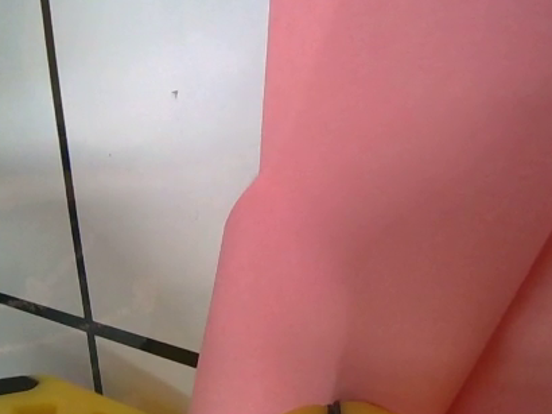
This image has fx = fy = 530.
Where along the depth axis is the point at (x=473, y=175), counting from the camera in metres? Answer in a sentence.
Relative to the camera, the point at (x=473, y=175) sits at a depth of 0.070 m.
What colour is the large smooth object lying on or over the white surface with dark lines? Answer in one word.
Pink
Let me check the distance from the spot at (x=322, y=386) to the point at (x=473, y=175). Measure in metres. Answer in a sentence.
As the crow flies, the spot at (x=322, y=386) to the point at (x=473, y=175) is 0.046 m.
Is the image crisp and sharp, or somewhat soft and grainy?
Somewhat soft and grainy
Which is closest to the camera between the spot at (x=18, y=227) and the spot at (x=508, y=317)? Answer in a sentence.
Of the spot at (x=18, y=227) and the spot at (x=508, y=317), nearest the camera position is the spot at (x=508, y=317).
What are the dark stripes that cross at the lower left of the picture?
Black lines on the white surface
